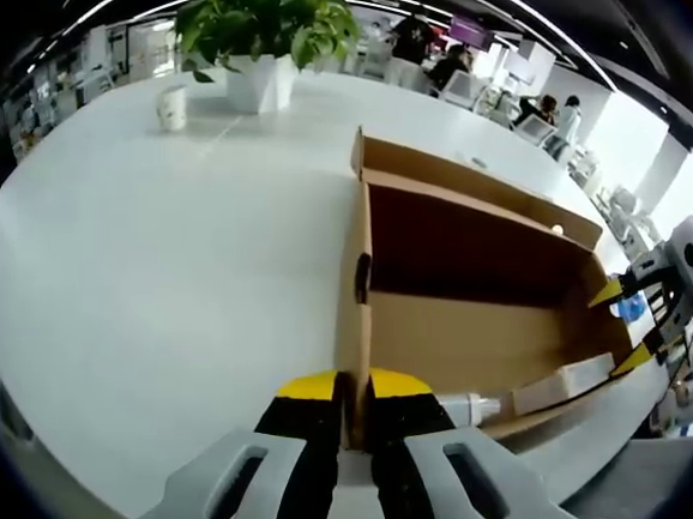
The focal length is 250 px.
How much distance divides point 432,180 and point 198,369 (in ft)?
1.09

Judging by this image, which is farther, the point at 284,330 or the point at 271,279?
the point at 271,279

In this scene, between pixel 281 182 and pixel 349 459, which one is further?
pixel 281 182

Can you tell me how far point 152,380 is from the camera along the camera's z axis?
0.14m

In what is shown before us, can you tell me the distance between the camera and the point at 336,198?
0.29 m

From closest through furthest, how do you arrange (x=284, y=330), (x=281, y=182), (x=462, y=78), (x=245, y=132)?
(x=284, y=330), (x=281, y=182), (x=245, y=132), (x=462, y=78)

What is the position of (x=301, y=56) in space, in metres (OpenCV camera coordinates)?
(-0.069, -0.296, 0.280)

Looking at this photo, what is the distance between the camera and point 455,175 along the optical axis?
1.008ft

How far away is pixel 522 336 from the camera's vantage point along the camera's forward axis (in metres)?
0.20

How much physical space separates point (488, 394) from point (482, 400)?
0.04 m

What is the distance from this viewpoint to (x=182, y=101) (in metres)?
0.33

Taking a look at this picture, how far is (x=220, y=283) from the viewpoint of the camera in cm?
19.9

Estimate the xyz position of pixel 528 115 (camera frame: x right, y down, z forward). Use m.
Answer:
(2.012, -1.609, 1.937)

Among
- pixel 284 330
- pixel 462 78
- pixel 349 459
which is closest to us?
pixel 349 459

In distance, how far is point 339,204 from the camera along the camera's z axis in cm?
28.9

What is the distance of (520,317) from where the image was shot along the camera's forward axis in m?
0.22

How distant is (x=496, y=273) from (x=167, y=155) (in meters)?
0.48

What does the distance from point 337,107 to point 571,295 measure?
0.58 m

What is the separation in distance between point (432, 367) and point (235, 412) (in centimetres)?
14.9

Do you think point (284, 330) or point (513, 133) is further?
point (513, 133)

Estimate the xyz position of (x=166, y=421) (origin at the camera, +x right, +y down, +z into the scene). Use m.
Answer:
(-0.132, 0.117, 0.119)

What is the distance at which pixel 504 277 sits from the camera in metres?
0.22

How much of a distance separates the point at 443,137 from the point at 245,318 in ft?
1.85
